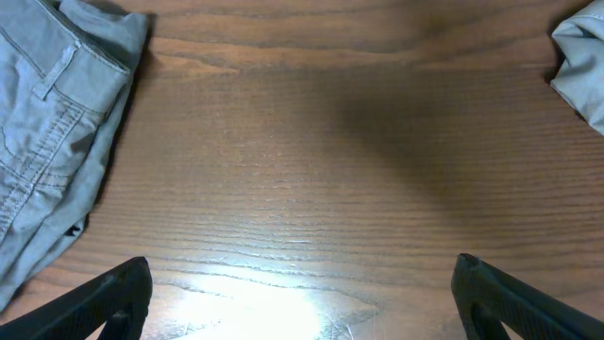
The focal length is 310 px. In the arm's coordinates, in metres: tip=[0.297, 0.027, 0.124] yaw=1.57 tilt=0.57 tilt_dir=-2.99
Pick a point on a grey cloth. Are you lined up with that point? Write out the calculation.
Grey cloth: at (70, 45)
Where the gripper would land: (316, 239)
Error right in the image: about -0.179 m
Error up in the image: about 0.139 m
Image right, in the arm's axes = (cos(yaw), sin(yaw)) = (cos(1.57), sin(1.57)) = (0.001, 1.000)
Image up, in the arm's axes = (-sin(yaw), cos(yaw)) = (-1.000, 0.001)
Move = error right * image right + error up * image up = -0.179 * (0.001, 1.000) + 0.139 * (-1.000, 0.001) = (-0.139, -0.179) m
Goal = tip + move = (0.297, 0.027) + (-0.139, -0.179) = (0.158, -0.152) m
Distance to move = sqrt((-0.139)^2 + (-0.179)^2) = 0.227 m
Lined up (within 0.02 m)? 0.227 >= 0.02, so no
